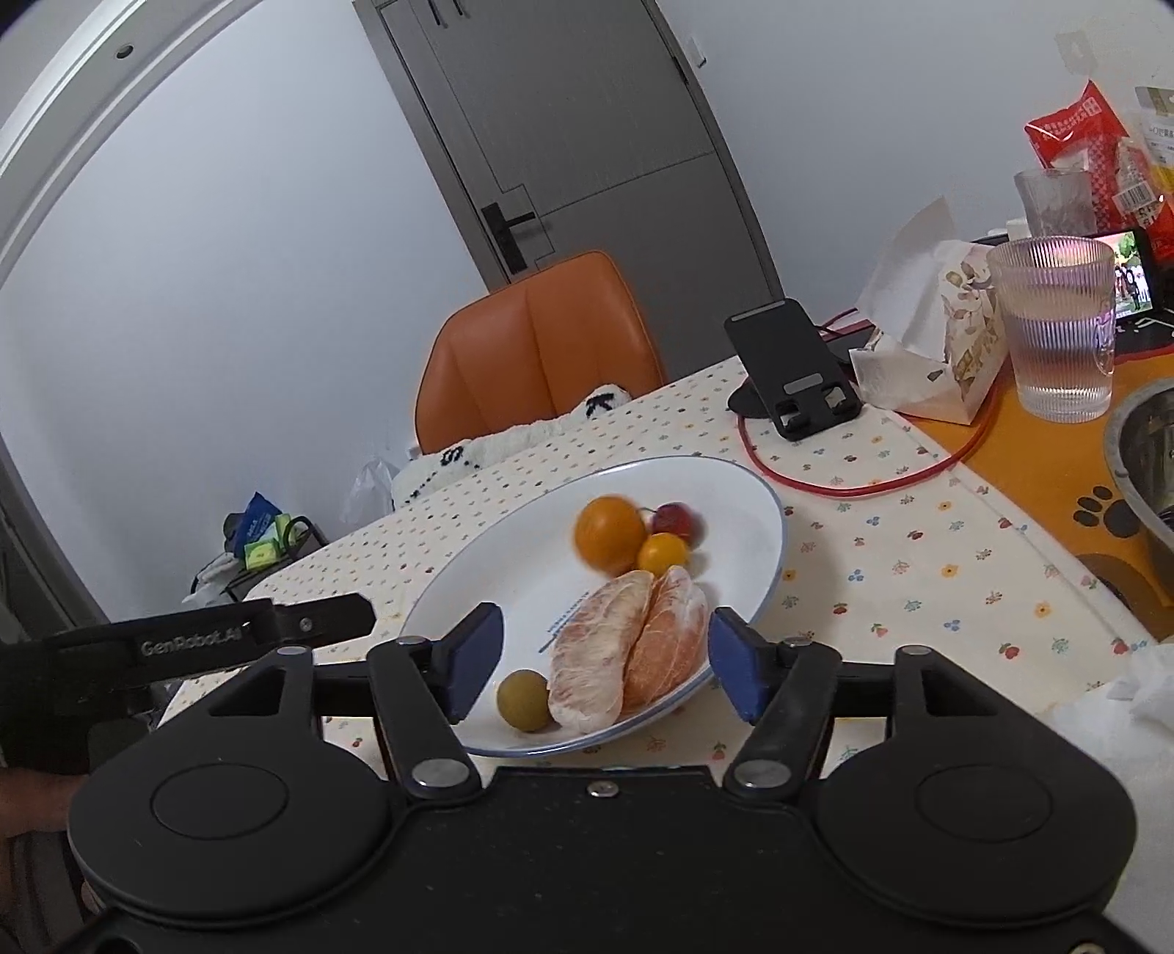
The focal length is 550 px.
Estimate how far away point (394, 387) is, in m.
1.730
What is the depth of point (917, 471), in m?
0.266
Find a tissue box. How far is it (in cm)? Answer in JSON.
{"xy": [899, 379], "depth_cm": 30.6}
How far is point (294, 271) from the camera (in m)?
1.521
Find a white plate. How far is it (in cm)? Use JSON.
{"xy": [523, 564], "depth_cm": 33.2}
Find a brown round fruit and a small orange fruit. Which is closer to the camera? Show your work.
Brown round fruit: pixel (523, 707), depth ≈ 21.4 cm
Small orange fruit: pixel (609, 528), depth ≈ 28.8 cm
Comparison: 21.4 < 28.8
Closer: brown round fruit
